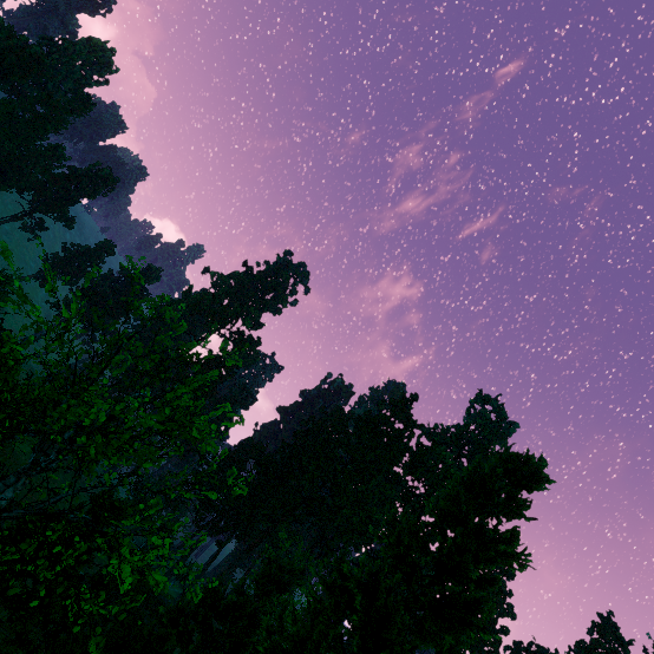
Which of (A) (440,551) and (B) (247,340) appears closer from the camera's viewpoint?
(A) (440,551)

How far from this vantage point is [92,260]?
256ft

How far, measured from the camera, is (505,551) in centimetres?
1470

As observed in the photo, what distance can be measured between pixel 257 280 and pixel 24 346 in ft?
227

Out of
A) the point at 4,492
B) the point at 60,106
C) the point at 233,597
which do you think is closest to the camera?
the point at 4,492

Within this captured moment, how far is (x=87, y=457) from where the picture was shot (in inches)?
301

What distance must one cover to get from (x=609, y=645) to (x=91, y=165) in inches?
4431

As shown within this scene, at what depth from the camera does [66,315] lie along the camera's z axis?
8.68 m

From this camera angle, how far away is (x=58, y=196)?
7304 cm

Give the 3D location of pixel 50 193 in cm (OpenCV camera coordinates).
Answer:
(-5245, -2503, 7186)

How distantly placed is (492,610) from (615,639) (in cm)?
5326

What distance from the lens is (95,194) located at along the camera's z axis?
244ft

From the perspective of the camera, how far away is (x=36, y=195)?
7052cm

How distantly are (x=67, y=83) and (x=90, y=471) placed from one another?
3779 inches

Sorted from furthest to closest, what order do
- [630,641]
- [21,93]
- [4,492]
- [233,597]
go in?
[21,93]
[630,641]
[233,597]
[4,492]

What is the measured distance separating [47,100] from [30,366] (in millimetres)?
46495

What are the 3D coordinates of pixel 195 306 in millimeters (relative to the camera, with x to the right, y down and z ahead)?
(-22410, -3242, 63893)

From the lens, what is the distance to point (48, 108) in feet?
219

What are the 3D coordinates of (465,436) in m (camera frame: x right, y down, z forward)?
(21.35, 17.10, 57.95)

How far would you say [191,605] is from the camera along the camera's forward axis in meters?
22.1

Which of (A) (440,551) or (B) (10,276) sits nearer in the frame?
(A) (440,551)

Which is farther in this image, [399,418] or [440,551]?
[399,418]

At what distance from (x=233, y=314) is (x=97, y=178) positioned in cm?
4142
